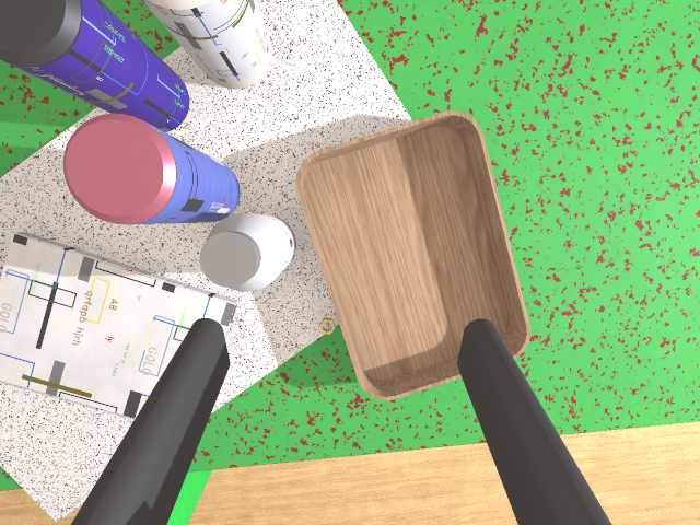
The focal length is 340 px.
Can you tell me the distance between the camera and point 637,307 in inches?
13.34

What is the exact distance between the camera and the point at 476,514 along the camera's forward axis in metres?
1.249

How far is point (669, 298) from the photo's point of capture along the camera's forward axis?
34.0 cm

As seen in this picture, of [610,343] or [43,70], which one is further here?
[610,343]

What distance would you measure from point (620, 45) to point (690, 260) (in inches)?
8.44

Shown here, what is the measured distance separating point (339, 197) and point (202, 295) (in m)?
0.146

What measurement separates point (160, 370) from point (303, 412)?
0.135 m

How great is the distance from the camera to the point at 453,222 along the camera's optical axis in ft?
1.021

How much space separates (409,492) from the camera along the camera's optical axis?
1221 mm

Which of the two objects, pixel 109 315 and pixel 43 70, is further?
pixel 109 315

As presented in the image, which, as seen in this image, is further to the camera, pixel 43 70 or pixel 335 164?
pixel 335 164

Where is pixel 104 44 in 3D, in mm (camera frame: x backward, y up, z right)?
(-177, 112, -126)

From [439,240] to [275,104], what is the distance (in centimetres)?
18.5

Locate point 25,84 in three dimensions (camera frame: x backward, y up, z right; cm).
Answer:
(-28.0, 14.4, -26.3)

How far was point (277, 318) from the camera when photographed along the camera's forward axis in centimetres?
31.5

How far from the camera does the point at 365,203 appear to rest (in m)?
0.304

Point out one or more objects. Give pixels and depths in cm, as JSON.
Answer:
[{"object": "bottle", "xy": [243, 254], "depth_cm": 18.5}, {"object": "tray", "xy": [412, 249], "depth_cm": 31.2}, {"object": "book", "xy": [93, 324], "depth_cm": 29.4}, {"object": "can", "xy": [144, 175], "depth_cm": 16.6}, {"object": "nut", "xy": [327, 330], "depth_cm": 31.5}]

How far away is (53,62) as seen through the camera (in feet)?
0.532
